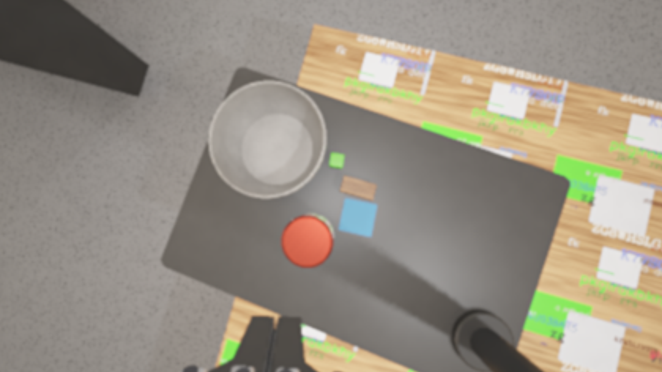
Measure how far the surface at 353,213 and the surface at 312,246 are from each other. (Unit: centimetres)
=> Around 13.1 cm
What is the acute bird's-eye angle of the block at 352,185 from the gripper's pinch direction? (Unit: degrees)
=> Around 14 degrees
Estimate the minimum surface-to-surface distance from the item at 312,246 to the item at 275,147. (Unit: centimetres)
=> Around 3.7 cm
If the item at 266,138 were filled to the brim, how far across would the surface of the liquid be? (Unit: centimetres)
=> Around 17.3 cm
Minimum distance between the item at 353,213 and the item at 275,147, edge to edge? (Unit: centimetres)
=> Around 7.3 cm
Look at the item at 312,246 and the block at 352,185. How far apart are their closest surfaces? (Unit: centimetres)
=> Around 5.2 cm
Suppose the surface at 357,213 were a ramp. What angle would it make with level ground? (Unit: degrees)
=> Around 0 degrees
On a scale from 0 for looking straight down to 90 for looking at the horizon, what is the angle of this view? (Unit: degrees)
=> Around 4 degrees
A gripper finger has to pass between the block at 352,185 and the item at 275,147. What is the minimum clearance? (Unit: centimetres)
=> Around 4.5 cm
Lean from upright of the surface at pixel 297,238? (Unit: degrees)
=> Around 90 degrees
